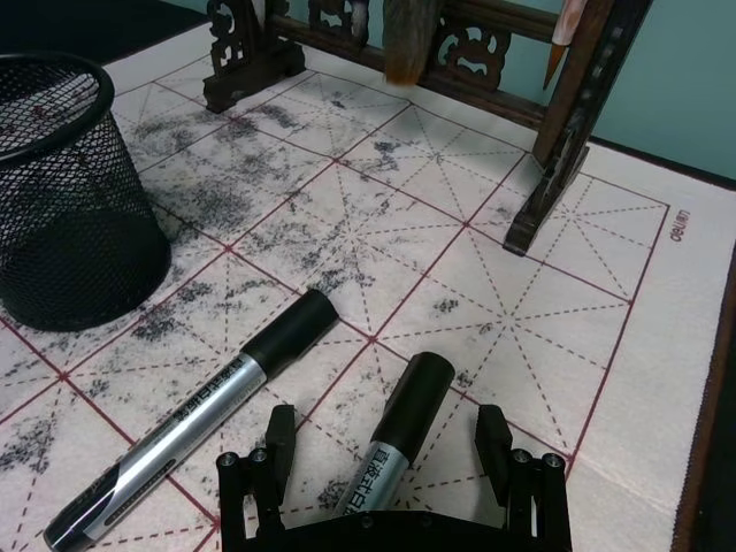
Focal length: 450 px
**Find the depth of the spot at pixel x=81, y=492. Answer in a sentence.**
From where the picture was taken, the spot at pixel x=81, y=492 is about 16.2 cm away.

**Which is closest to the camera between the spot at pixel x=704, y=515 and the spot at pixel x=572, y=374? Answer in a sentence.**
The nearer to the camera, of the spot at pixel x=704, y=515 and the spot at pixel x=572, y=374, is the spot at pixel x=704, y=515.

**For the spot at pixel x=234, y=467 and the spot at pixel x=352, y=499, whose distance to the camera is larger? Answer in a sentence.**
Of the spot at pixel x=234, y=467 and the spot at pixel x=352, y=499, the more distant from the viewpoint is the spot at pixel x=352, y=499.

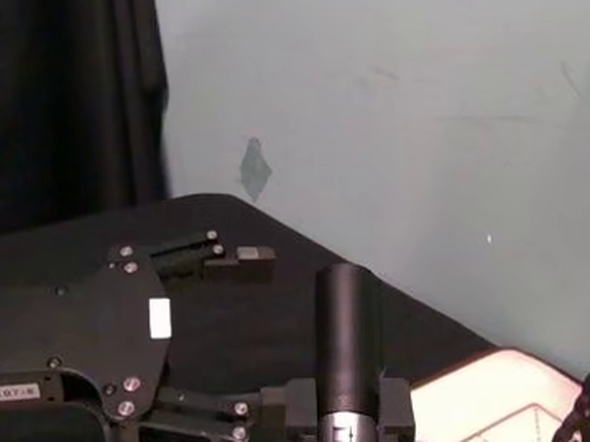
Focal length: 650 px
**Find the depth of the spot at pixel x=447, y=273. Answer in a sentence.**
From where the picture was taken, the spot at pixel x=447, y=273 is about 51.7 cm away.

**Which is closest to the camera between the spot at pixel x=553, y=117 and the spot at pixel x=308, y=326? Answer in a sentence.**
The nearer to the camera, of the spot at pixel x=553, y=117 and the spot at pixel x=308, y=326, is the spot at pixel x=553, y=117.

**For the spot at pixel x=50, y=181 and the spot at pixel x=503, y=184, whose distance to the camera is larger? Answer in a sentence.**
Of the spot at pixel x=50, y=181 and the spot at pixel x=503, y=184, the more distant from the viewpoint is the spot at pixel x=50, y=181.

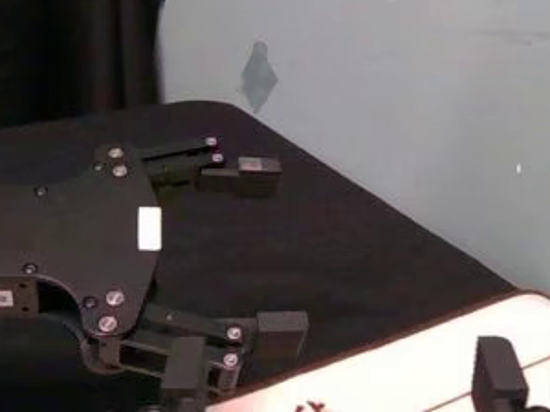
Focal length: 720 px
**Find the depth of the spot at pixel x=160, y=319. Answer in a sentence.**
From where the picture was taken, the spot at pixel x=160, y=319 is about 25.3 cm away.

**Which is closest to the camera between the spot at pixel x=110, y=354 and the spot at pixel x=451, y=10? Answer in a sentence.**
The nearer to the camera, of the spot at pixel x=110, y=354 and the spot at pixel x=451, y=10, is the spot at pixel x=110, y=354.

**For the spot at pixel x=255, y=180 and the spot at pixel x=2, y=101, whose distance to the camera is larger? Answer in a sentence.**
Of the spot at pixel x=255, y=180 and the spot at pixel x=2, y=101, the more distant from the viewpoint is the spot at pixel x=2, y=101.

